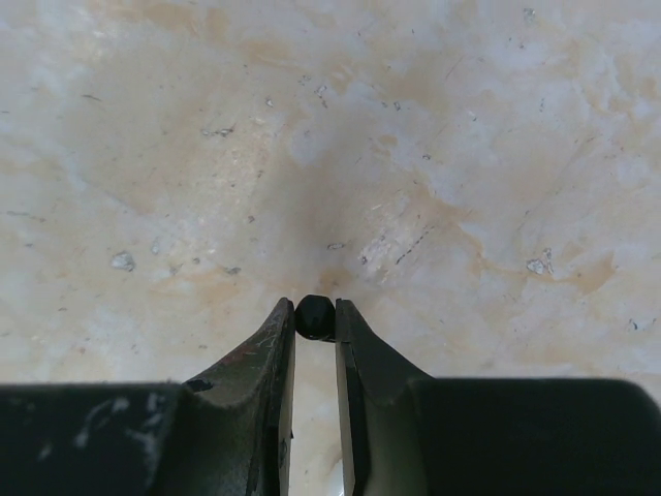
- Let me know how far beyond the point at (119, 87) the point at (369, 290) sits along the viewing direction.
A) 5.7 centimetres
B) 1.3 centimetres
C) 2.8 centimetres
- C)
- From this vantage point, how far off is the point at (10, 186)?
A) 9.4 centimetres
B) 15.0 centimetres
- B)
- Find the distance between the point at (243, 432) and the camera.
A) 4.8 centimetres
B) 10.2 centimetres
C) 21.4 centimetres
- A)
